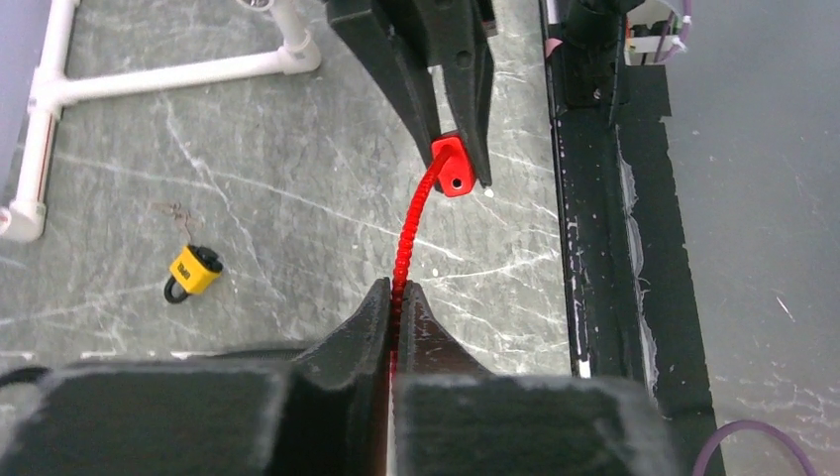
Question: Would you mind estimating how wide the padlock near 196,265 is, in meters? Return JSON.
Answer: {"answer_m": 0.05}

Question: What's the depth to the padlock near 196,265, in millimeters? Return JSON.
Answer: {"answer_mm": 466}

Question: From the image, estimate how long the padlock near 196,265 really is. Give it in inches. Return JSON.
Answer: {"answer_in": 3}

